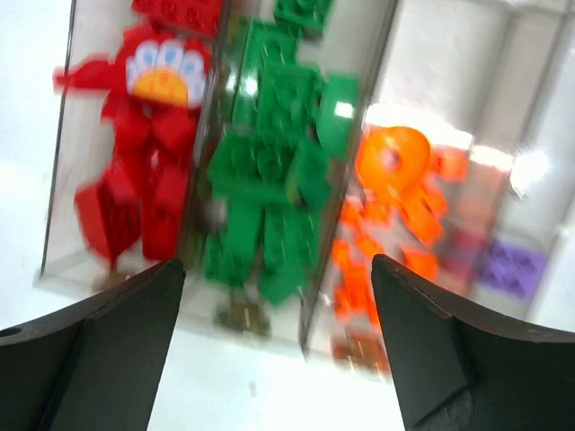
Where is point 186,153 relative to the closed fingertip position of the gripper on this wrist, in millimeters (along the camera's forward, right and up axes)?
(56, -54, 57)

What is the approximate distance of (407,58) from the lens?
0.224 m

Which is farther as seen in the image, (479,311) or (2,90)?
(2,90)

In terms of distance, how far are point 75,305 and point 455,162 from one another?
0.700 feet

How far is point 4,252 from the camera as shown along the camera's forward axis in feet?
0.896

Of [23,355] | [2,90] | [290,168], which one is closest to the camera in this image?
[23,355]

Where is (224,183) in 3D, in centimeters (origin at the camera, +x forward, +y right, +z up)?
(20.0, -3.7, 1.9)

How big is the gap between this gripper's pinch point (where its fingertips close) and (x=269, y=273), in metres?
0.079

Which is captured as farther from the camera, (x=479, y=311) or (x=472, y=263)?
(x=472, y=263)

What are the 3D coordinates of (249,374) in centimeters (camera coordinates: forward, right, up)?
(27.7, -3.1, -12.3)

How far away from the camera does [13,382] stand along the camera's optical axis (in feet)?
0.191

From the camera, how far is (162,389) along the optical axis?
0.937 feet

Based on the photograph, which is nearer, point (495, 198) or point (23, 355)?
point (23, 355)

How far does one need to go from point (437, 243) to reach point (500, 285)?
46 mm

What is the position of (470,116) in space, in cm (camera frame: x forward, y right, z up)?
(22.7, 11.7, 6.6)

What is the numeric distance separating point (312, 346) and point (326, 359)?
1.6 centimetres

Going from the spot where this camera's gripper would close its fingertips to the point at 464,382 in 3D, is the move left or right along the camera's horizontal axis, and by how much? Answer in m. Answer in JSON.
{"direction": "right", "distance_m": 0.040}

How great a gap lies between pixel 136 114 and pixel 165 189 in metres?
0.051

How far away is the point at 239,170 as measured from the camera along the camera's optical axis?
19.5cm

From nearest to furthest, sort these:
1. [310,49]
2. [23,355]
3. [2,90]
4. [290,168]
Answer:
1. [23,355]
2. [290,168]
3. [310,49]
4. [2,90]

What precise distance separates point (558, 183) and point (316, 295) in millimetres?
179

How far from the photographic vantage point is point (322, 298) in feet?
0.849

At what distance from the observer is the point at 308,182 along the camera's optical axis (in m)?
0.202

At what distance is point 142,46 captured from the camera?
0.203 meters

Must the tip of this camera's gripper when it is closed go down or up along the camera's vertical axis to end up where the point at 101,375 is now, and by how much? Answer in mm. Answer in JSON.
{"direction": "down", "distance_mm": 19}

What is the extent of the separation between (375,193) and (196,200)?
11.0cm

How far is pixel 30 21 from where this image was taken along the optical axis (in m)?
0.239
